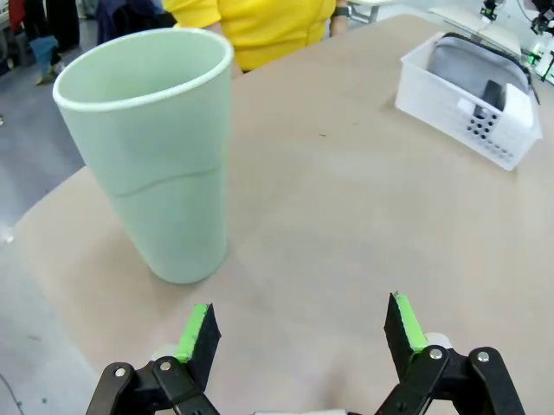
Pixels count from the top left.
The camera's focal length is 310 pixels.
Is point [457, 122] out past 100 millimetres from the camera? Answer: Yes.
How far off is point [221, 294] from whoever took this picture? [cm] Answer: It's roughly 22.2 centimetres from the lens.
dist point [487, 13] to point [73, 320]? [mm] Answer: I'd say 2734 millimetres.
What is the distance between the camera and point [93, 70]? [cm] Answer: That's 13.2 centimetres.
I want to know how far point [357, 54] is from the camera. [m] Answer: Close to 0.518 metres.
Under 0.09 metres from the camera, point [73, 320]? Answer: No.
